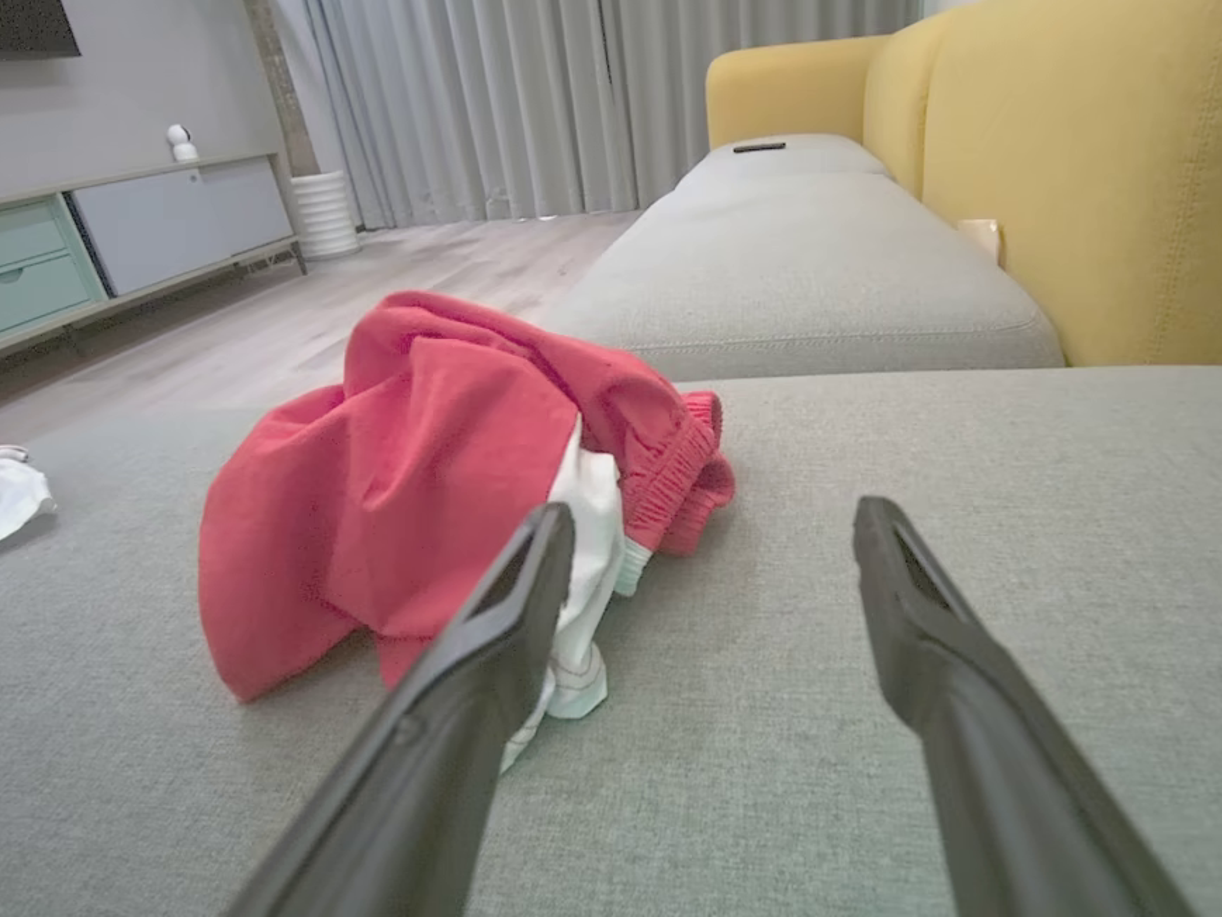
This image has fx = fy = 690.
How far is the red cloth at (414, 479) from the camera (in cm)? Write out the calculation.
Physical span ≈ 15.8 cm
Endpoints: (200, 574), (654, 374)
Apparent span = √((654 − 200)² + (574 − 374)²) = 496 px
Depth = focal length × physical span / apparent span = 690 × 15.8 / 496 = 22.0 cm
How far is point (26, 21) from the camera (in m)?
2.039
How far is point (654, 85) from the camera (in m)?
3.491
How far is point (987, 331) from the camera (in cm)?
66.0
